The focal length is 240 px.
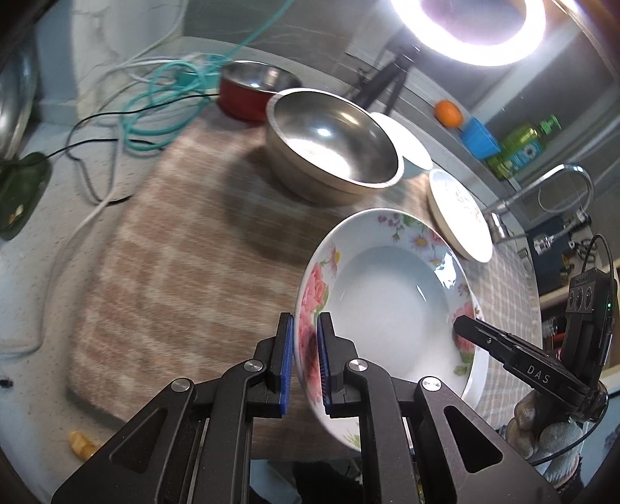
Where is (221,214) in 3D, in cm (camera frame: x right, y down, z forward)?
(-7.7, -3.9, 20.6)

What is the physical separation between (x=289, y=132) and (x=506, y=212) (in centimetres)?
49.1

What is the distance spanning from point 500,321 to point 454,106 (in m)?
0.470

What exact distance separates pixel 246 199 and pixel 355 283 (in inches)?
5.23

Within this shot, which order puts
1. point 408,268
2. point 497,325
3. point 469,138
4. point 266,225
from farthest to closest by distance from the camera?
point 469,138
point 497,325
point 266,225
point 408,268

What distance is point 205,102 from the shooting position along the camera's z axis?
0.880 feet

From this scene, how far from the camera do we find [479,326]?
15.4 cm

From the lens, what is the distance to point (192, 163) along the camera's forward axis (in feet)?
0.687

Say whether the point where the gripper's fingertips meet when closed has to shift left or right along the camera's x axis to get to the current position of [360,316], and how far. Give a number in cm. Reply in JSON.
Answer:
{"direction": "right", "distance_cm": 3.8}

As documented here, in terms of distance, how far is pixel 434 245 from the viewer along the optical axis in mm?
179

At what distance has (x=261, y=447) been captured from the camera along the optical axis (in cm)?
14.7

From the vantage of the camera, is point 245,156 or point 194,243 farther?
point 245,156

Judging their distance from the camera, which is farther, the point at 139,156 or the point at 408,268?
the point at 139,156

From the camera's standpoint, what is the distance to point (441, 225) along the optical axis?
0.999 feet

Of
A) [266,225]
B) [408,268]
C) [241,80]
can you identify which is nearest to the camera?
[408,268]

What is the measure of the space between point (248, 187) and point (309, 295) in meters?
0.146

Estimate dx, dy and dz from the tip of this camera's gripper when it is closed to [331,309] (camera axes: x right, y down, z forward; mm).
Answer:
(16, -2, 16)

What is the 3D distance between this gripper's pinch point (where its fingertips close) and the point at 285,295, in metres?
0.075

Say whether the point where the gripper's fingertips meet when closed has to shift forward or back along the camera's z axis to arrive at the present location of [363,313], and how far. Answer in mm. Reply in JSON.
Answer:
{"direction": "forward", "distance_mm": 28}

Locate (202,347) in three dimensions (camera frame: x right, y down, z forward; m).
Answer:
(-0.080, 0.070, 0.163)

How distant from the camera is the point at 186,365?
6.01 inches

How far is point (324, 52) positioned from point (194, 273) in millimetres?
458

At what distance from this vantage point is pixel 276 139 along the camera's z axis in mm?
174

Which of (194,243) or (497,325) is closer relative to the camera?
(194,243)

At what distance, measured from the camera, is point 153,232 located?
6.89 inches

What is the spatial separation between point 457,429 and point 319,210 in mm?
227

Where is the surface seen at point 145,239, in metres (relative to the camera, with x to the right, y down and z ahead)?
(-0.137, -0.015, 0.170)
